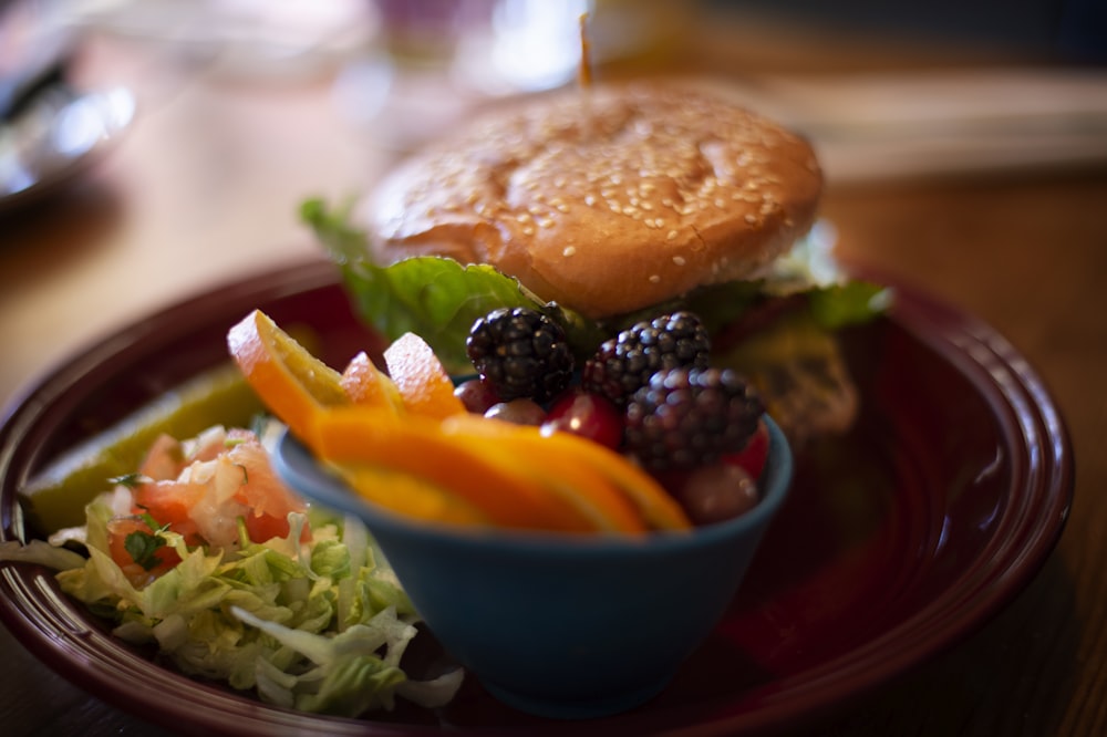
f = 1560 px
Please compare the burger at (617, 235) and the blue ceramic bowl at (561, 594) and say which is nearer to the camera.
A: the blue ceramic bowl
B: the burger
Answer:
A
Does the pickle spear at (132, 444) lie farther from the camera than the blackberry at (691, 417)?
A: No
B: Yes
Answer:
B
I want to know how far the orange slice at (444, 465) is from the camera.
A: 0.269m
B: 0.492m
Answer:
A
